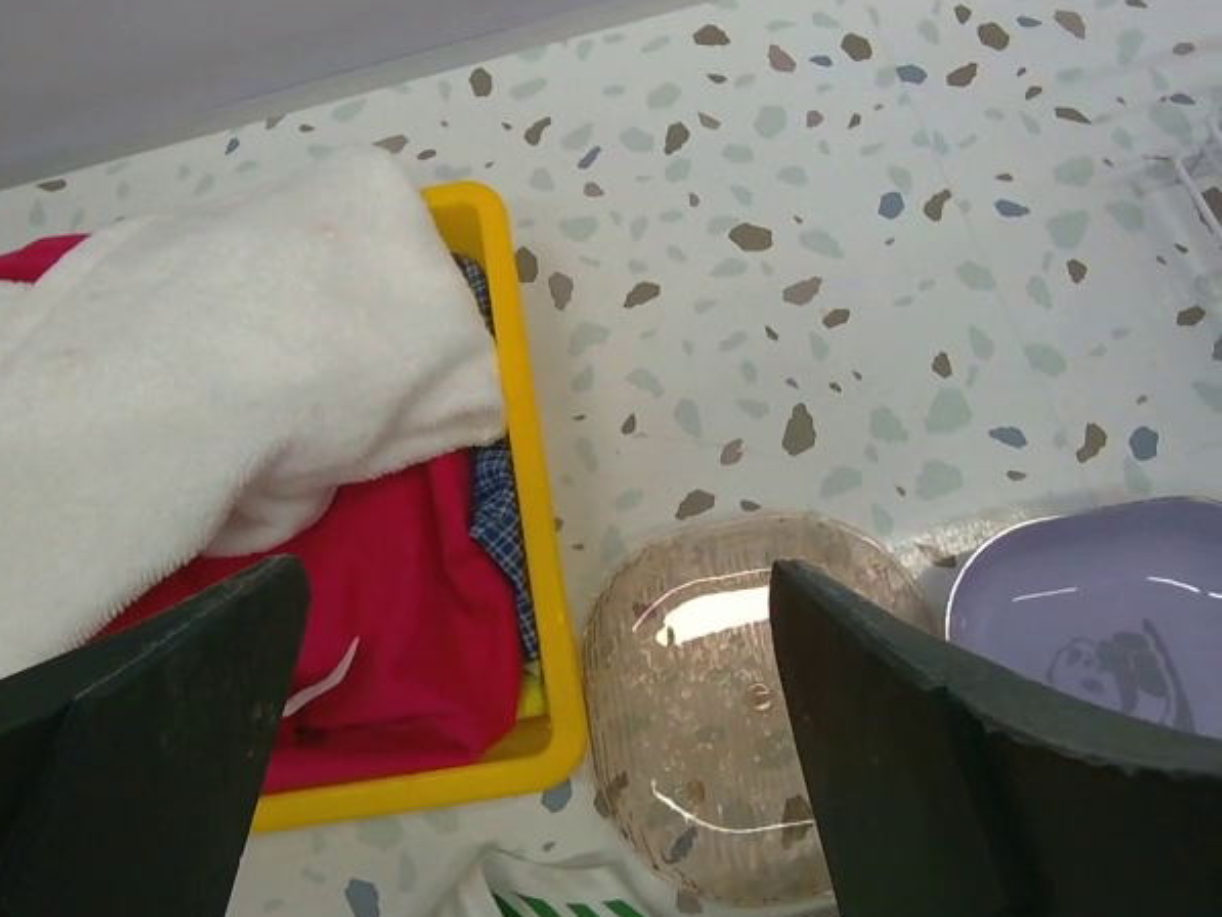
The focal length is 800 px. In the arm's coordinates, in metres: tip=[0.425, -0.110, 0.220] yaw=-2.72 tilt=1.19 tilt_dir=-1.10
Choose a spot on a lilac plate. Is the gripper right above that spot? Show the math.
Lilac plate: pixel (1096, 602)
Going straight down, the gripper lands at: (608, 662)
Error right in the picture ≈ 0.201 m
Error up in the picture ≈ 0.021 m
Picture right, in the arm's axes = (cos(yaw), sin(yaw)) = (cos(-2.72), sin(-2.72)) = (-0.912, -0.409)
Picture up, in the arm's axes = (-sin(yaw), cos(yaw)) = (0.409, -0.912)
Move = error right × picture right + error up × picture up = 0.201 × (-0.912, -0.409) + 0.021 × (0.409, -0.912) = (-0.175, -0.101) m
Target = tip + move = (0.425, -0.110) + (-0.175, -0.101) = (0.250, -0.211) m
Distance to move = √((-0.175)² + (-0.101)²) = 0.202 m
Lined up (within 0.02 m)? 0.202 ≥ 0.02, so no
